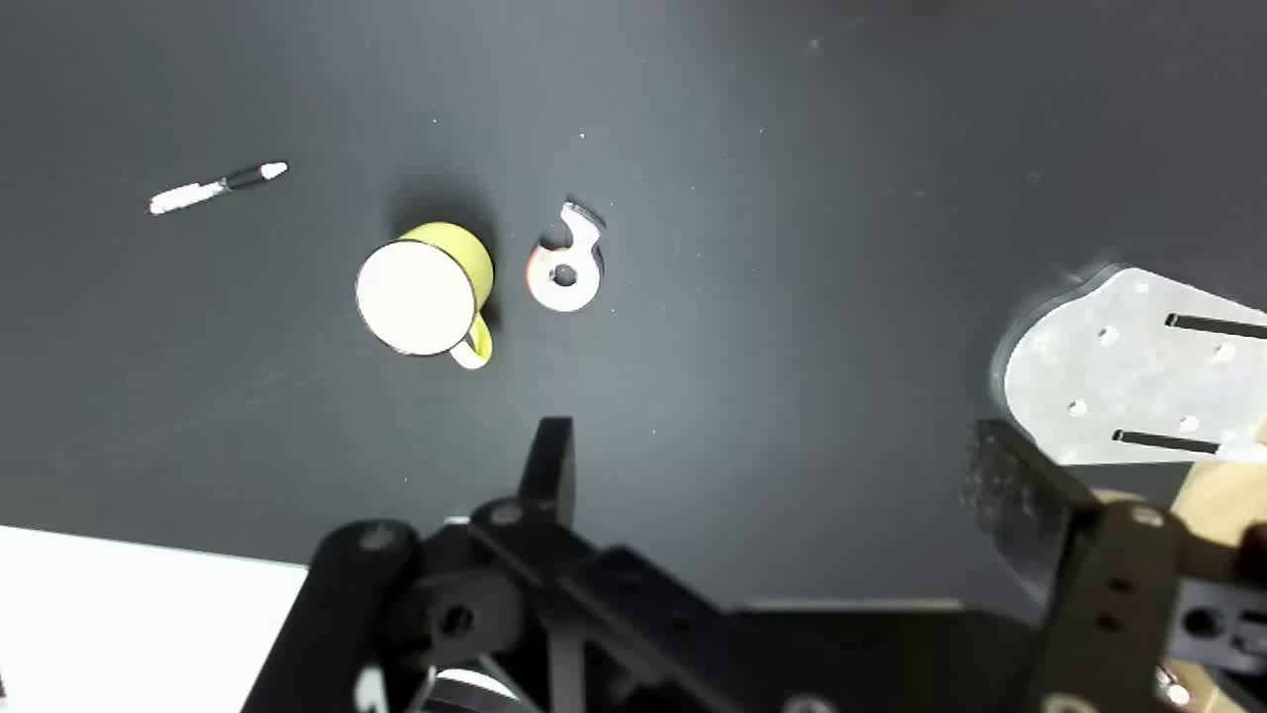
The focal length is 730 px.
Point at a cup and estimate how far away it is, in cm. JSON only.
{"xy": [424, 278], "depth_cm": 55.1}
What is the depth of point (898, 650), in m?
0.089
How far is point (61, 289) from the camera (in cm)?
66.9
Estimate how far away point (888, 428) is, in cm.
68.3
